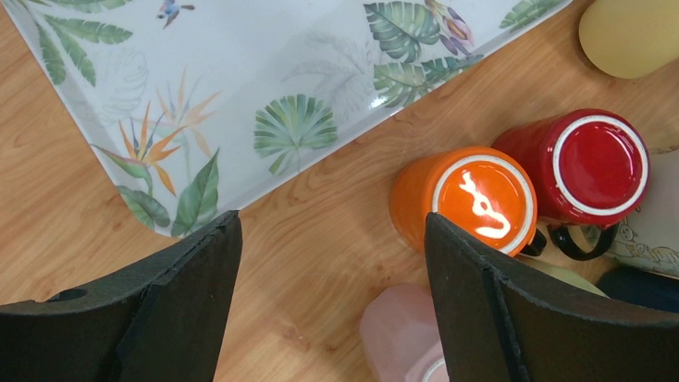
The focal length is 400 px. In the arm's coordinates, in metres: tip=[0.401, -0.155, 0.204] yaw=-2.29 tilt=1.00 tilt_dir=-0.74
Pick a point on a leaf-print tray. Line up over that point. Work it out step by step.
Leaf-print tray: pixel (228, 58)
Where the gripper would land: (323, 220)
Error right in the picture ~ -0.082 m
Error up in the picture ~ 0.134 m
Picture right, in the arm's axes = (cos(yaw), sin(yaw)) = (cos(-2.29), sin(-2.29)) = (-0.659, -0.752)
Picture up, in the arm's axes = (-sin(yaw), cos(yaw)) = (0.752, -0.659)
Move = error right * picture right + error up * picture up = -0.082 * (-0.659, -0.752) + 0.134 * (0.752, -0.659) = (0.155, -0.027) m
Target = tip + move = (0.401, -0.155) + (0.155, -0.027) = (0.556, -0.182) m
Distance to move = sqrt(0.155**2 + (-0.027)**2) = 0.157 m
Lined up before moving (within 0.02 m)? 0.157 >= 0.02, so no
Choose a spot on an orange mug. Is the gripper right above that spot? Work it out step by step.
Orange mug: pixel (468, 183)
Where the gripper would land: (323, 220)
Error right in the picture ~ 0.096 m
Error up in the picture ~ 0.026 m
Picture right, in the arm's axes = (cos(yaw), sin(yaw)) = (cos(-2.29), sin(-2.29)) = (-0.659, -0.752)
Picture up, in the arm's axes = (-sin(yaw), cos(yaw)) = (0.752, -0.659)
Move = error right * picture right + error up * picture up = 0.096 * (-0.659, -0.752) + 0.026 * (0.752, -0.659) = (-0.044, -0.089) m
Target = tip + move = (0.401, -0.155) + (-0.044, -0.089) = (0.357, -0.244) m
Distance to move = sqrt((-0.044)**2 + (-0.089)**2) = 0.099 m
Lined up (within 0.02 m)? 0.099 >= 0.02, so no
